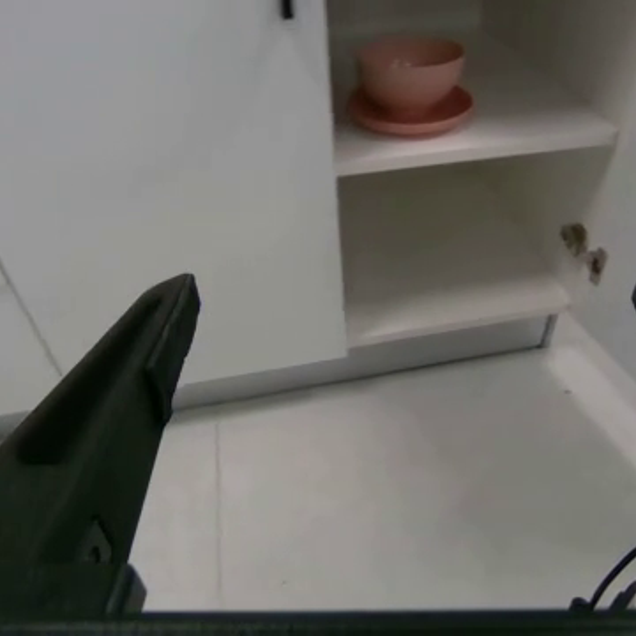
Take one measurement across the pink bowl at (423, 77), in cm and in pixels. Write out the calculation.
True span: about 11.9 cm
Edge pixels: (361, 77), (458, 77)
Apparent span = 458 - 361 = 97 px
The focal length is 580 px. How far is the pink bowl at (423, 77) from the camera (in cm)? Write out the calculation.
Depth = focal length * true span / apparent span = 580 * 11.9 / 97 = 71.2 cm
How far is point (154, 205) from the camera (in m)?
0.625
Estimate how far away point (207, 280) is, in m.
0.691
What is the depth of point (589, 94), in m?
0.765
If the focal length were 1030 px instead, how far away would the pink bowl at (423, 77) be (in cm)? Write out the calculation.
Depth = focal length * true span / apparent span = 1030 * 11.9 / 97 = 126.4 cm
